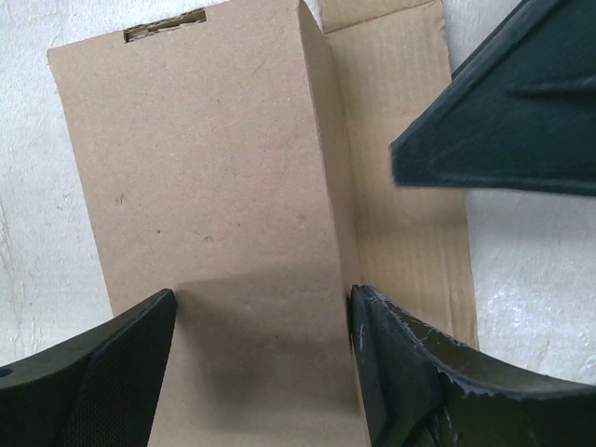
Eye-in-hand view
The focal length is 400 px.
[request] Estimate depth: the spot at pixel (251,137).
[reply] 5.2 inches.
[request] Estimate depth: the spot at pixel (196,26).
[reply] 5.1 inches.
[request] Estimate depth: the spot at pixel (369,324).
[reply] 4.7 inches.
